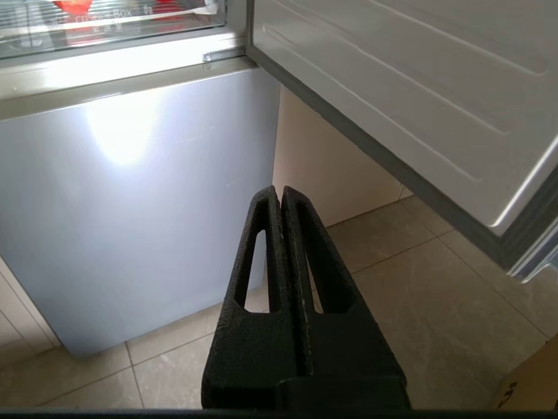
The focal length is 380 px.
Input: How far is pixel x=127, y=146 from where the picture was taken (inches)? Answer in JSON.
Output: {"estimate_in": 27.1}
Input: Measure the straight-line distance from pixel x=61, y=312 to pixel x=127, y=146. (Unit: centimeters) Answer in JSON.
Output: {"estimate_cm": 48.5}
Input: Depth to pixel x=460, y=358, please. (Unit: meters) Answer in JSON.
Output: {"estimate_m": 1.199}
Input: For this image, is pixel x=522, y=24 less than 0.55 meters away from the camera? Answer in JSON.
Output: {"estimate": true}
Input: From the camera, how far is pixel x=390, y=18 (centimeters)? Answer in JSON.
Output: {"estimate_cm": 41.9}
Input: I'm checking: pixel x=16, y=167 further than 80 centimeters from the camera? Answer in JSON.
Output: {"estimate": false}
